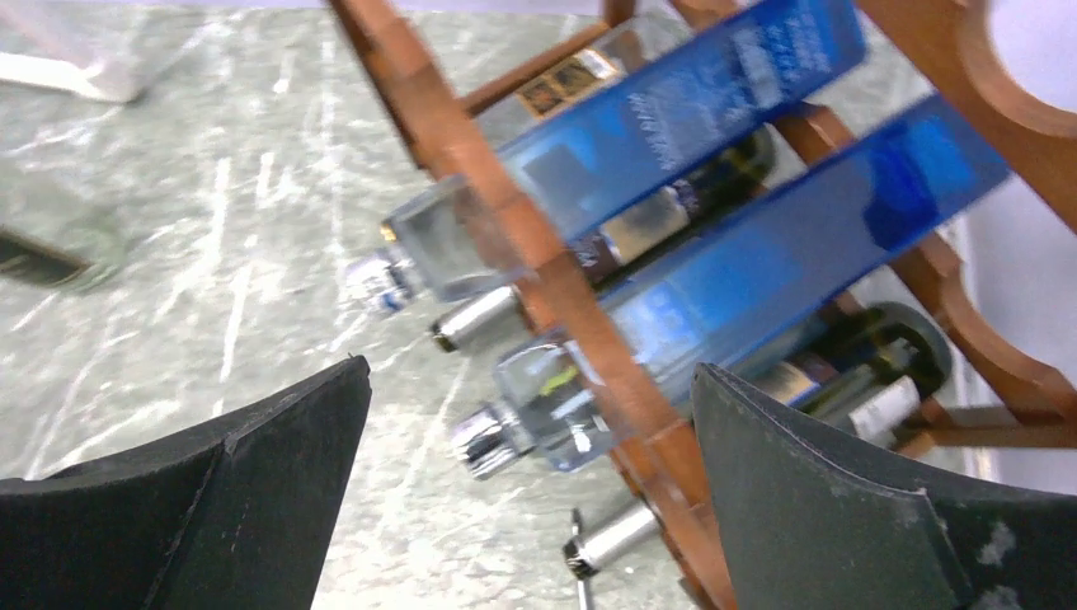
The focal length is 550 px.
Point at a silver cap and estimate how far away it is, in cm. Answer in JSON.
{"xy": [484, 451], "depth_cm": 25.5}
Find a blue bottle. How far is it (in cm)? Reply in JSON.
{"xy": [600, 155], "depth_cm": 28.0}
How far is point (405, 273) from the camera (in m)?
0.28
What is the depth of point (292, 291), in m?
0.47
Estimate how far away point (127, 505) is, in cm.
6.5
